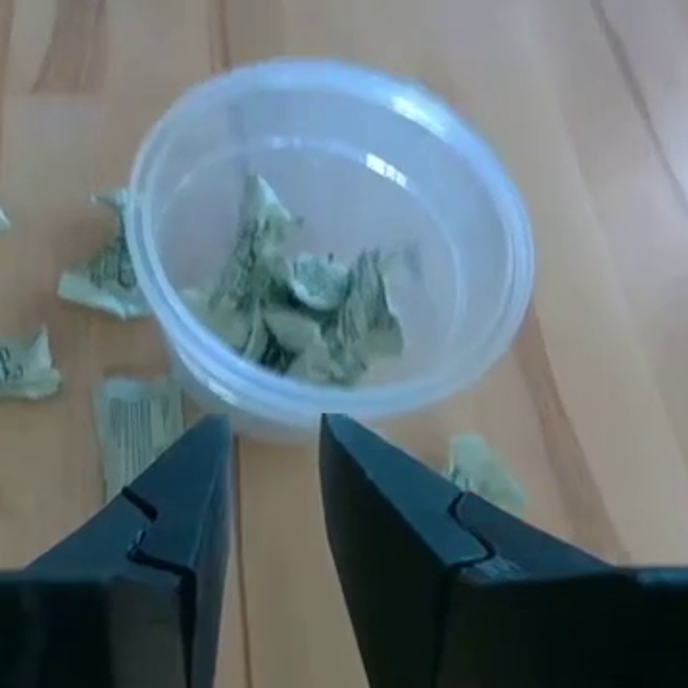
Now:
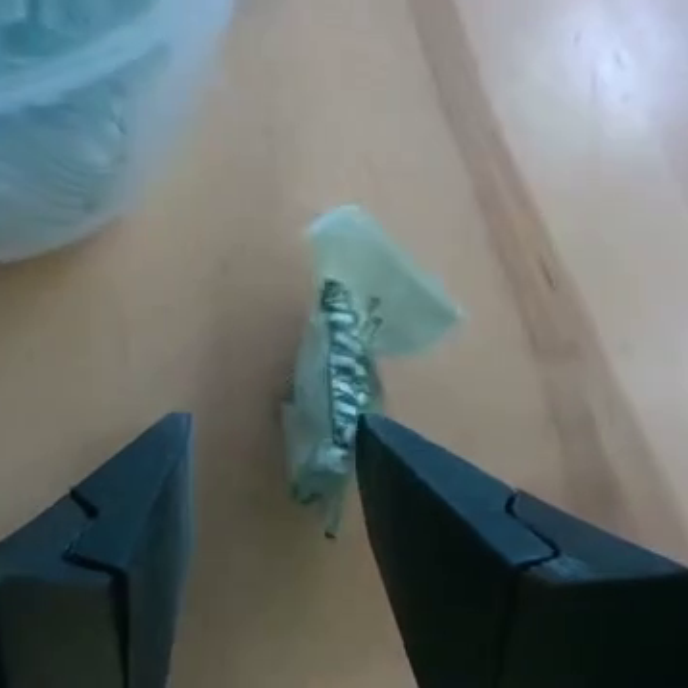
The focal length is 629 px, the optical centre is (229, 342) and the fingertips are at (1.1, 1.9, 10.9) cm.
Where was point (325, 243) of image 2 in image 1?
[461, 449]
